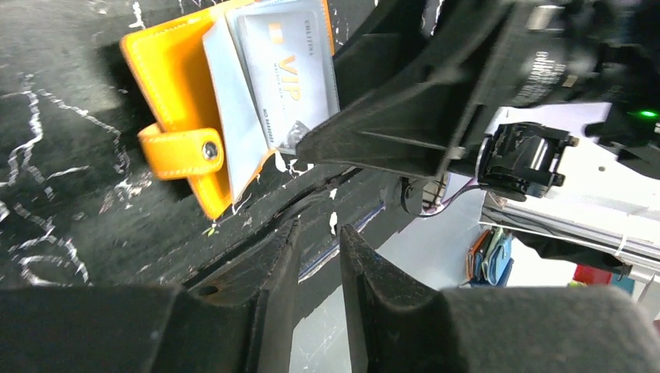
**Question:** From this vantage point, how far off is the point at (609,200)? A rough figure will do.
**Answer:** 349 mm

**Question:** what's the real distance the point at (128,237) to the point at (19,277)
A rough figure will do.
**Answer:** 49 mm

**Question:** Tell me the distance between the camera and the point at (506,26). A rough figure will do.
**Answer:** 129 mm

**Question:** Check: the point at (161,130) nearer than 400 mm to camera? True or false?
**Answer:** true

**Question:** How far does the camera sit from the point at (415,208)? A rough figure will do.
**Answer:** 474 mm

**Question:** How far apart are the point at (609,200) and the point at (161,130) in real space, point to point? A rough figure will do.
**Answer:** 424 mm

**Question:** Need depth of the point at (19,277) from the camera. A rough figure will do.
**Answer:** 161 mm

